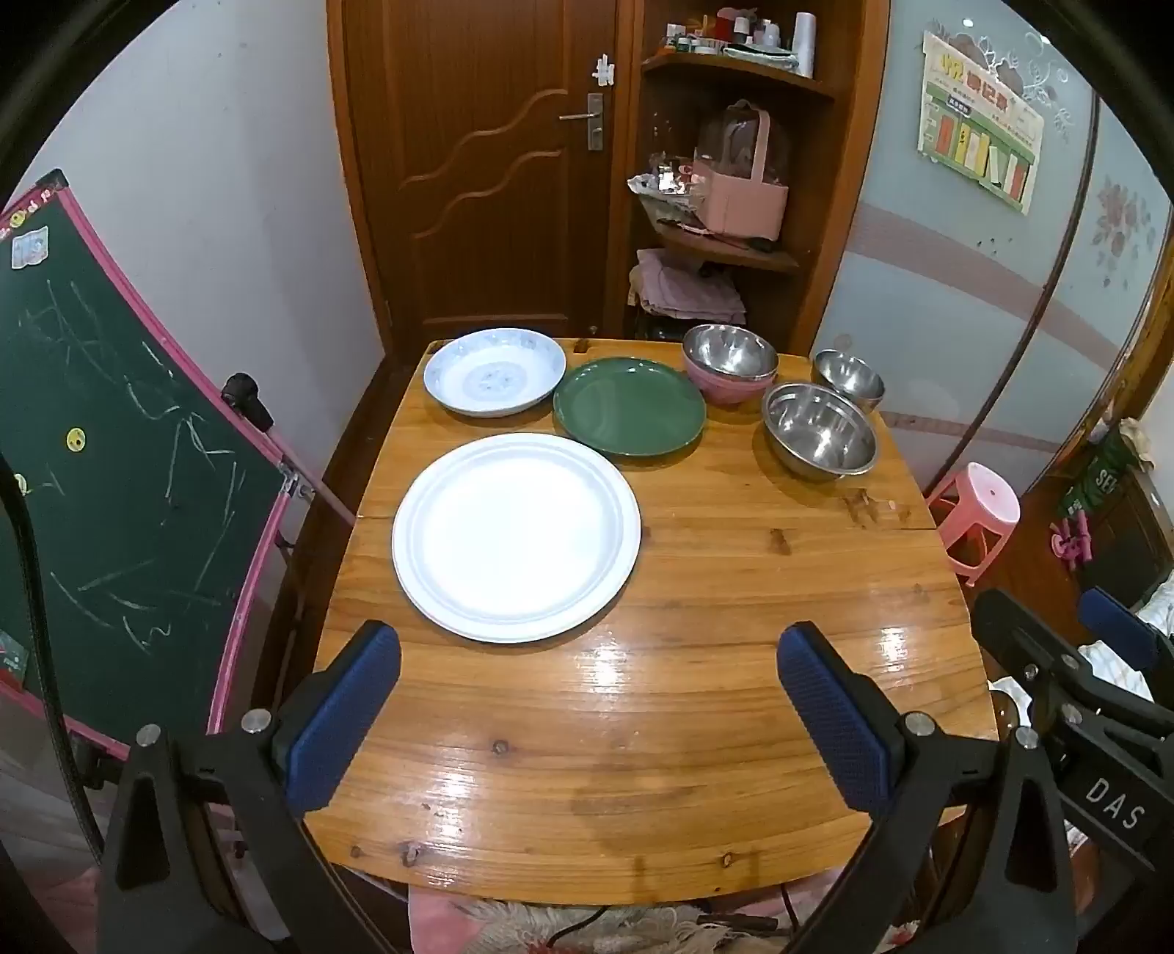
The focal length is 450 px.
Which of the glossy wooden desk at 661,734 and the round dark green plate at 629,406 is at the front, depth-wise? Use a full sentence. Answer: Of the two, the glossy wooden desk and the round dark green plate at 629,406, the one nearest the camera is the glossy wooden desk.
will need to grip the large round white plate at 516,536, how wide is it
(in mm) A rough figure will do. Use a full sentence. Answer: Side to side, the width of the large round white plate at 516,536 is about 231 millimeters.
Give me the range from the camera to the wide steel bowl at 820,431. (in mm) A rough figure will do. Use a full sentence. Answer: The wide steel bowl at 820,431 has a depth from the camera of 501 millimeters.
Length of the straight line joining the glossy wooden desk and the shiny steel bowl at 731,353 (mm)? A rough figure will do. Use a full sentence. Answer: The glossy wooden desk and the shiny steel bowl at 731,353 sit about 458 millimeters from each other.
